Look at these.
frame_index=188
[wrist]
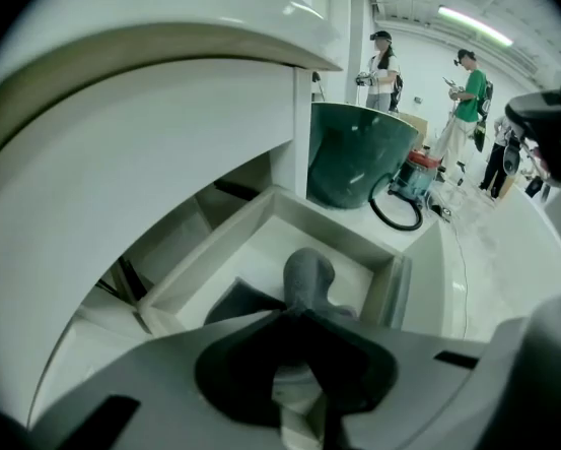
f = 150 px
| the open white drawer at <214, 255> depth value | 18.9 cm |
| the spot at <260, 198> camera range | 23.9 cm |
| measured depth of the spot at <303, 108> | 18.7 cm |
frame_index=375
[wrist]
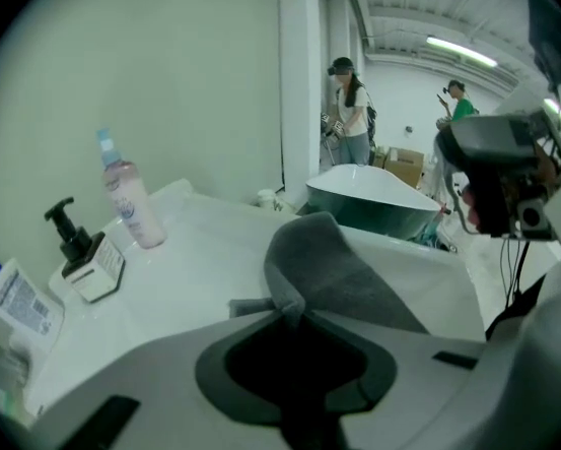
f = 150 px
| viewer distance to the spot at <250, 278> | 15.9 cm |
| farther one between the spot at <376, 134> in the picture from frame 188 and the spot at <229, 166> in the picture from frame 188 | The spot at <376, 134> in the picture from frame 188 |
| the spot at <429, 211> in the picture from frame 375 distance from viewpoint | 42.2 cm |
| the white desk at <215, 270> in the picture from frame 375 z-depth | 17.6 cm |
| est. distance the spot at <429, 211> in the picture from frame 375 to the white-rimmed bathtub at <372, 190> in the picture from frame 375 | 85.2 cm |
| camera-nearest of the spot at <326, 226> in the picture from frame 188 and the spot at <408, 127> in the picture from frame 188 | The spot at <326, 226> in the picture from frame 188 |
